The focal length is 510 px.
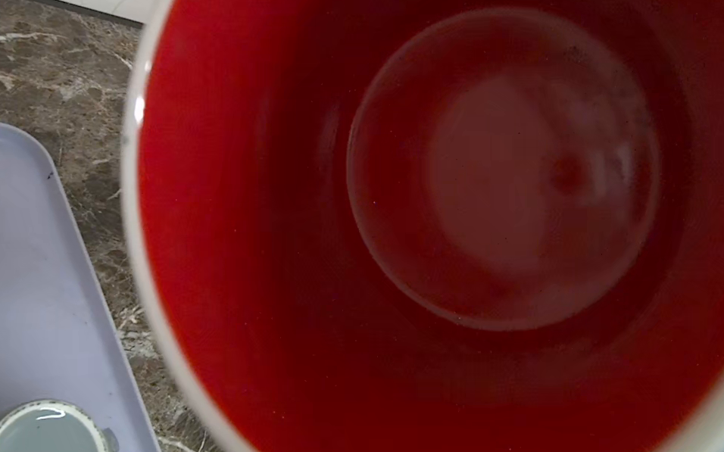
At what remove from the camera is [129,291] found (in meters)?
0.40

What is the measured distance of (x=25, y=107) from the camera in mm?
408

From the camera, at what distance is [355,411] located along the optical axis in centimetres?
7.7

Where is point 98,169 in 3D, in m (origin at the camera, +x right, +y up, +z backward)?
(-0.234, 0.047, -0.439)

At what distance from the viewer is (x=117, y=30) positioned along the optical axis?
558mm

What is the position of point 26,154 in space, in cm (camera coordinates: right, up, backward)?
(-26.2, 5.2, -38.1)

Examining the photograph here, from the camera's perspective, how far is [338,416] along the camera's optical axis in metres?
0.07

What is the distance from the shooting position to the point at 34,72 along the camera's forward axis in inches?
17.05

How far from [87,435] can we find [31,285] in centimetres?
16.4

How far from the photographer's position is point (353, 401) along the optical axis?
7.9 cm

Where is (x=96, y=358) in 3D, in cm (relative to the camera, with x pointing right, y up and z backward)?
(-18.3, -8.3, -35.5)

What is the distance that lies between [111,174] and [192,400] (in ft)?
1.46

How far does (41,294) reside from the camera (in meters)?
0.34

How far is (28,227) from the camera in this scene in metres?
0.36
